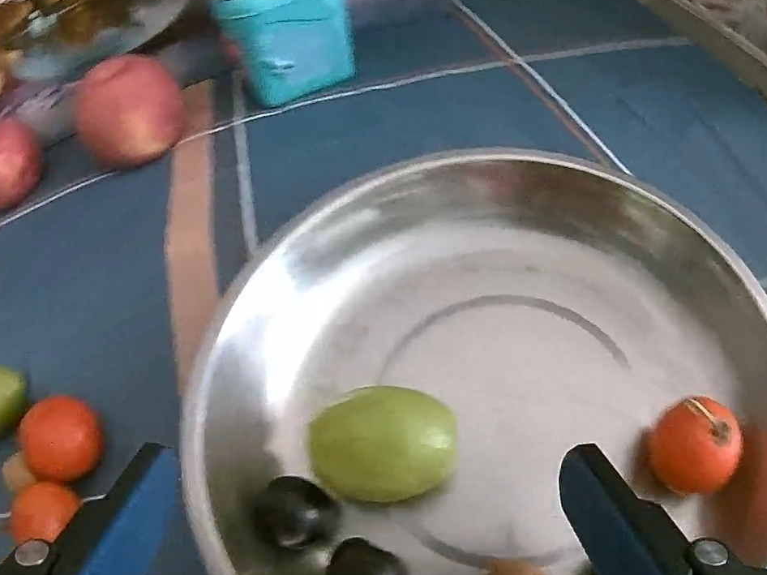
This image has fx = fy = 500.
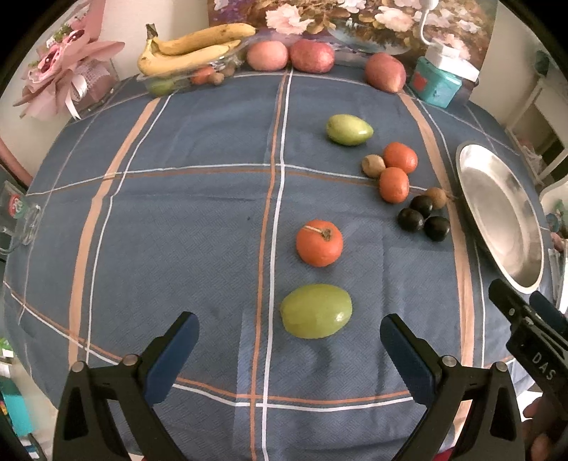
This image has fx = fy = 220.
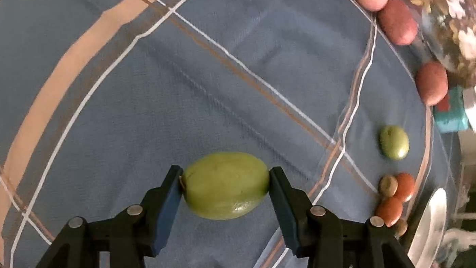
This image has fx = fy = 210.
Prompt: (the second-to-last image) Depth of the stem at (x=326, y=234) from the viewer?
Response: Approx. 16.0 centimeters.

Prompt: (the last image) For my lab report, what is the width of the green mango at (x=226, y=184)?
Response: Approx. 4.6 centimeters.

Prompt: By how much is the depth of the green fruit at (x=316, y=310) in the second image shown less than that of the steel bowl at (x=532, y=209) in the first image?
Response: 8.0 centimeters.

